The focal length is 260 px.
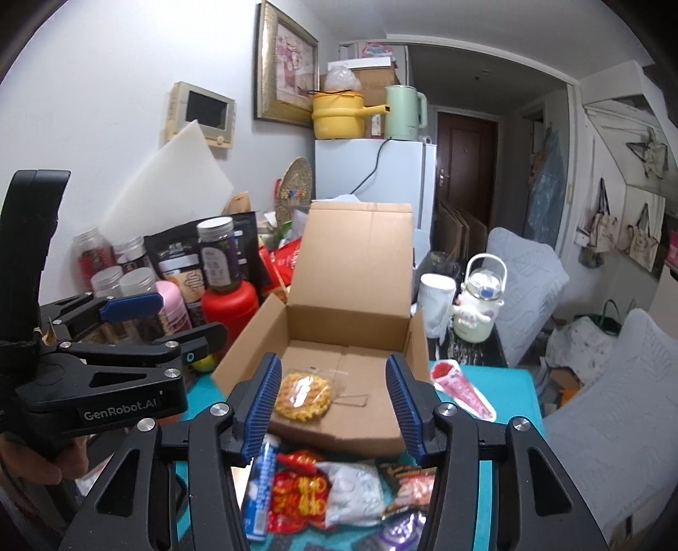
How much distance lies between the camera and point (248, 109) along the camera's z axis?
25.67 inches

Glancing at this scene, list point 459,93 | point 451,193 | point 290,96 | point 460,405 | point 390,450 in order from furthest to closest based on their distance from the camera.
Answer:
point 451,193
point 459,93
point 290,96
point 460,405
point 390,450

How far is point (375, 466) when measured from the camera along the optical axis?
0.919 ft

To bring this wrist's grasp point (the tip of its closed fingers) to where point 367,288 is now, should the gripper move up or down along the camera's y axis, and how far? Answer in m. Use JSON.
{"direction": "up", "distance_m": 0.039}

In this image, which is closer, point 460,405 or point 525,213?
point 460,405

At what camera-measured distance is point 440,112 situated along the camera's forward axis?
109.65 inches

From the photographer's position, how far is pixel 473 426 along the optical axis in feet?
0.20

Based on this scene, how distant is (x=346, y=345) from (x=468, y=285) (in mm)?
285

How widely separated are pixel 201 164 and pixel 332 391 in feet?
1.90

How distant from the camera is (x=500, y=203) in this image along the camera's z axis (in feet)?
9.40

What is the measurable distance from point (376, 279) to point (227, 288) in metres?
0.26

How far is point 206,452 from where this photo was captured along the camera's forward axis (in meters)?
0.06

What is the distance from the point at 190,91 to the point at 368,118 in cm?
81.5

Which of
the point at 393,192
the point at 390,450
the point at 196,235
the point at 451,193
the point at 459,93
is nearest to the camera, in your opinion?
the point at 390,450

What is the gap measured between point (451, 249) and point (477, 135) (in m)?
2.98

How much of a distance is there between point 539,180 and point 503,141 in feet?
5.68

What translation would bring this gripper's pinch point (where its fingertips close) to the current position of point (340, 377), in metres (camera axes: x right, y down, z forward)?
(0.011, 0.115, 0.302)

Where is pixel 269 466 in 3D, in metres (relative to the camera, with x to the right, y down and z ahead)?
(-0.077, 0.214, 0.257)

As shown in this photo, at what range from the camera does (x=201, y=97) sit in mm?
447

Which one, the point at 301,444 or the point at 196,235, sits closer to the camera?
the point at 301,444

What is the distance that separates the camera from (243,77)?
57.4 cm

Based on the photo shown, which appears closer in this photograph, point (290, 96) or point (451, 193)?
point (290, 96)

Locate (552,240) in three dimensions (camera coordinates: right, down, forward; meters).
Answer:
(1.597, -0.357, 1.377)

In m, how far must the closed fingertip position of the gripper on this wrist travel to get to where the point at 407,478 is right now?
0.23

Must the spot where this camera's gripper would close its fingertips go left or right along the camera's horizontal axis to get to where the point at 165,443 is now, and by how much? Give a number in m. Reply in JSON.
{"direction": "left", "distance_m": 0.053}

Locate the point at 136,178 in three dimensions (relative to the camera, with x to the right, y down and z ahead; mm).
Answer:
(-391, -220, 376)

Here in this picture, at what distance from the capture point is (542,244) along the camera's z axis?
0.58 m
